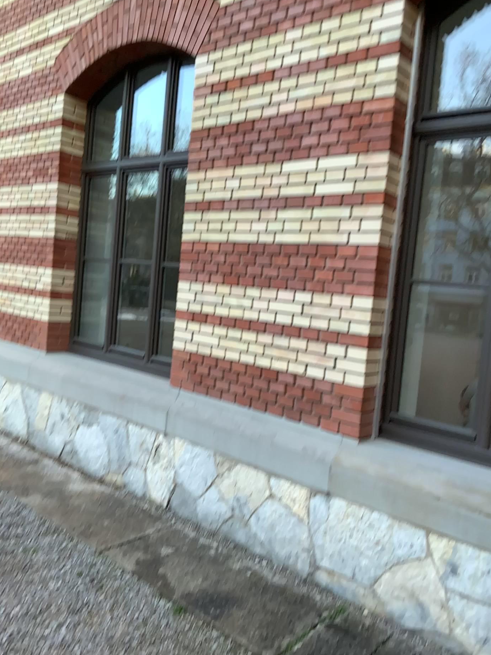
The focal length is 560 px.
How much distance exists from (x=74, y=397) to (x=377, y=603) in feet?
10.0

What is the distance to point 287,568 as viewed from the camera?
3169mm

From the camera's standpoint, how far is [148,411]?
4216 mm

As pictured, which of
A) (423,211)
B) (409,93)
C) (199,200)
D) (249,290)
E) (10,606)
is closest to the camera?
(10,606)

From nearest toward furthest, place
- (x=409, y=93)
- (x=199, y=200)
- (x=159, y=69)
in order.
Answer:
(x=409, y=93)
(x=199, y=200)
(x=159, y=69)

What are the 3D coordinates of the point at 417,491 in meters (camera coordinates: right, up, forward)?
(0.85, -0.80, 2.80)

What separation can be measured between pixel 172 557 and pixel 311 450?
101 cm

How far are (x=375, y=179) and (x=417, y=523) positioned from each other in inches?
70.2

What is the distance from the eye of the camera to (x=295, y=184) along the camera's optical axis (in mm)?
3372

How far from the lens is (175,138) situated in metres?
4.55

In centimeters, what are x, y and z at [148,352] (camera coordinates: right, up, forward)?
(-84, -21, 486)

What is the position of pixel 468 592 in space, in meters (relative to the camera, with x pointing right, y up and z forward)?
(1.02, -1.21, 2.60)

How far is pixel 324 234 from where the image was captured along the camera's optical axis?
324cm

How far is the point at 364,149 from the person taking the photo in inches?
120

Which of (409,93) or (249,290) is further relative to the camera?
(249,290)

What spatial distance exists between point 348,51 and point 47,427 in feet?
12.3

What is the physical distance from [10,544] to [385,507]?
211 centimetres

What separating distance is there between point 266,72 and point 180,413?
2317mm

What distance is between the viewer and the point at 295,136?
11.0 feet

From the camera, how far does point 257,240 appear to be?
3558 mm

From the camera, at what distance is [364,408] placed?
3128 mm

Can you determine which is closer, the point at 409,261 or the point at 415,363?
the point at 409,261
